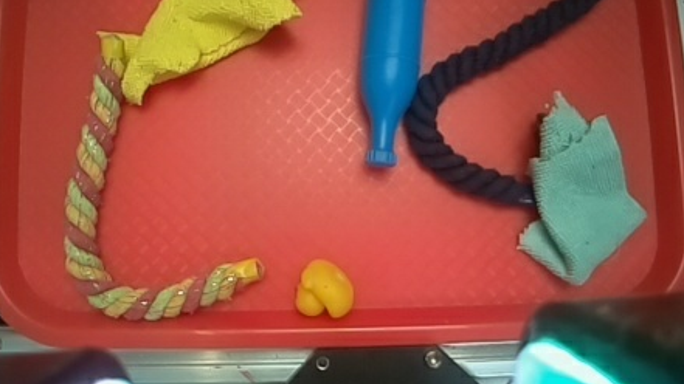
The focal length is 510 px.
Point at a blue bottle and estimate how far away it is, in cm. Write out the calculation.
Position in the image: (390, 45)
Edge pixels: (362, 63), (419, 68)
Apparent size = sqrt((419 - 362)^2 + (68 - 63)^2) = 57 px
True size ≈ 3.0 cm
Depth = focal length * true size / apparent size = 510 * 3.0 / 57 = 26.8 cm
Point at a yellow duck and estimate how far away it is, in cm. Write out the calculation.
Position in the image: (323, 290)
Edge pixels: (297, 286), (353, 290)
Apparent size = sqrt((353 - 297)^2 + (290 - 286)^2) = 56 px
True size ≈ 2.9 cm
Depth = focal length * true size / apparent size = 510 * 2.9 / 56 = 26.4 cm
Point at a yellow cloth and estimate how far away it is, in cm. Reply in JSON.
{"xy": [211, 0], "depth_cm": 27.1}
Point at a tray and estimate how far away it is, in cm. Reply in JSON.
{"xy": [284, 178], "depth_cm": 27.8}
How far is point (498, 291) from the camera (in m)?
0.274
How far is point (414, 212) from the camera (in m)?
0.277
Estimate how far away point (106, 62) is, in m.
0.275
